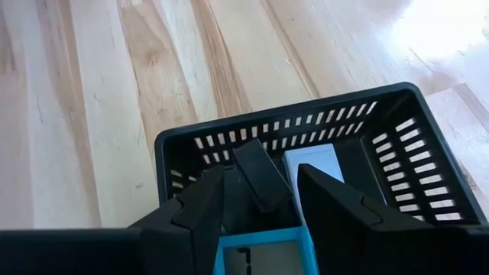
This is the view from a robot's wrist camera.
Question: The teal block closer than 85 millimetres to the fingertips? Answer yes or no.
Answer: yes

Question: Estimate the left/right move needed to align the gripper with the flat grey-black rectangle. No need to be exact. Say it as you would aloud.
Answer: left by two millimetres

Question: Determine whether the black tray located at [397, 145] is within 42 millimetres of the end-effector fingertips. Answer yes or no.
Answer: no

